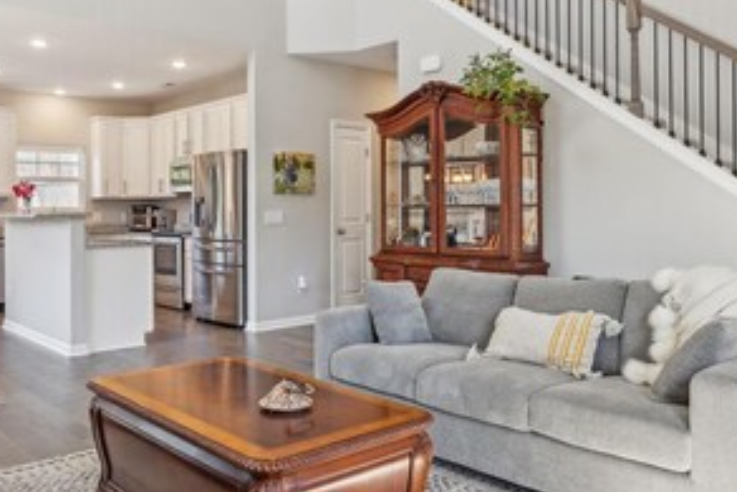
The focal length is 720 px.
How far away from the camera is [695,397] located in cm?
249

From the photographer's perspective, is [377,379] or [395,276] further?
[395,276]

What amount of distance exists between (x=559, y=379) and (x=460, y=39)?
3.67 m

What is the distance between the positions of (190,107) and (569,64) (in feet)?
15.6

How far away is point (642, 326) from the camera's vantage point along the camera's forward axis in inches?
128

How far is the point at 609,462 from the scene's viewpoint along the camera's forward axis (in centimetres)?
271

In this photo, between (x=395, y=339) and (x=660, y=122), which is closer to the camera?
(x=395, y=339)

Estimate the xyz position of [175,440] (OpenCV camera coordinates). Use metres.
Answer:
(-0.62, 0.61, 2.30)

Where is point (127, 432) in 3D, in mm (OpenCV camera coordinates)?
(-861, 658, 2559)

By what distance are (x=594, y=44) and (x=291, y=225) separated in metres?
3.19

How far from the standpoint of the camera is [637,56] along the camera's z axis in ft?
16.4

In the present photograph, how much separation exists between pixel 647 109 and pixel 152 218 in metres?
6.24

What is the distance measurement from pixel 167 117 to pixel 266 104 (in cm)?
253

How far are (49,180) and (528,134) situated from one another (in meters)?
6.37

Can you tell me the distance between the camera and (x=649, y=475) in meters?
2.60

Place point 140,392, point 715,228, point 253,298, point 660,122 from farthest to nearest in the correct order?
point 253,298 → point 660,122 → point 715,228 → point 140,392

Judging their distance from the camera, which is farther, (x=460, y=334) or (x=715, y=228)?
(x=715, y=228)

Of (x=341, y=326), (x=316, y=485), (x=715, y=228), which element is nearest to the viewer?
(x=316, y=485)

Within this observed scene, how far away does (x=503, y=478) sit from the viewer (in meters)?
3.03

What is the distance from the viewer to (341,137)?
7488 mm

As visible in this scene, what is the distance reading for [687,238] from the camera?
470cm

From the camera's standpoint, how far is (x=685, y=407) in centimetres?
268

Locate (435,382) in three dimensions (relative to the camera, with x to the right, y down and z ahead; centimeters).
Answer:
(28, 59, 321)
